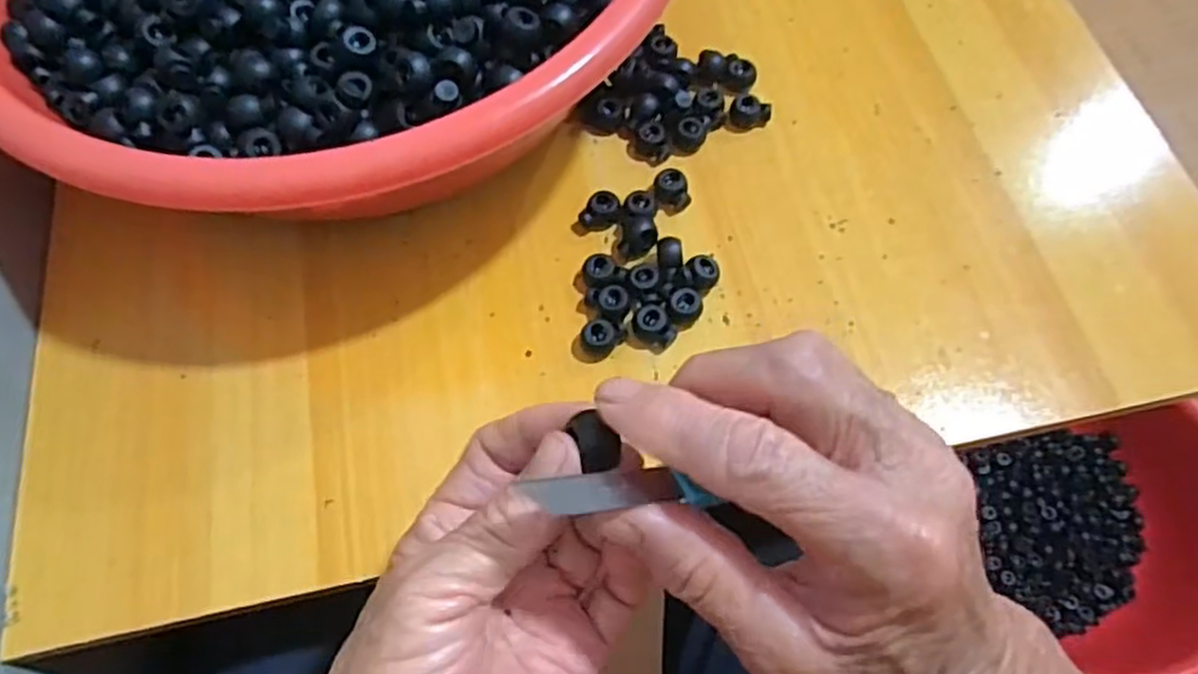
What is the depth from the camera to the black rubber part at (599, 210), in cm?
39.1
